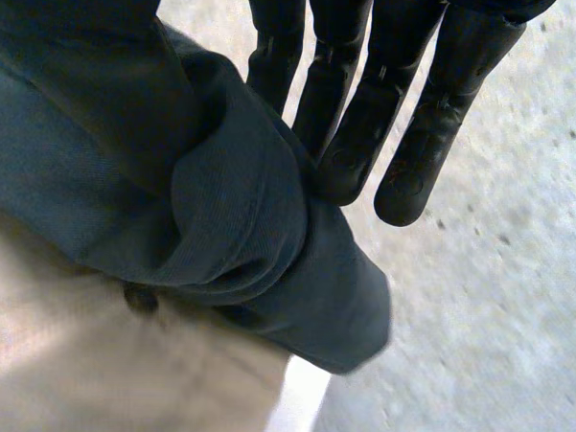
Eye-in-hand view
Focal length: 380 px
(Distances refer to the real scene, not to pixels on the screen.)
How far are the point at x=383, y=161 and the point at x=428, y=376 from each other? 0.276 metres
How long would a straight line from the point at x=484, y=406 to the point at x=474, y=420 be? 0.021 metres
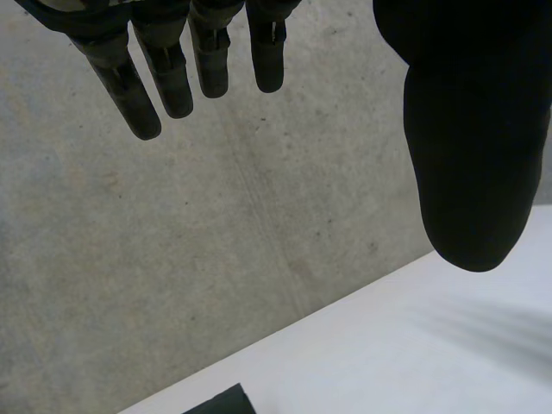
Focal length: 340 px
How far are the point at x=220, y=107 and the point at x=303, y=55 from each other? 0.225 metres
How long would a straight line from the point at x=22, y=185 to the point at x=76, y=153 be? 0.105 metres
